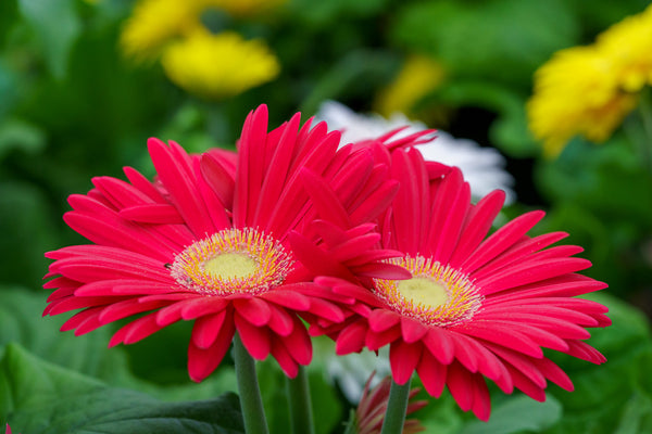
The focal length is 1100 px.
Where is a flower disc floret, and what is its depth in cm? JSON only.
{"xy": [233, 264], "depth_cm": 27.9}
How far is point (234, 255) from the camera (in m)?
0.283
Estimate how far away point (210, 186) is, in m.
0.284
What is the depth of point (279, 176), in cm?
27.6
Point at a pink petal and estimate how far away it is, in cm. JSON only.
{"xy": [250, 166], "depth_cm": 27.9}
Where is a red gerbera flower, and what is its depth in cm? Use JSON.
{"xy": [221, 243], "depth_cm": 28.5}
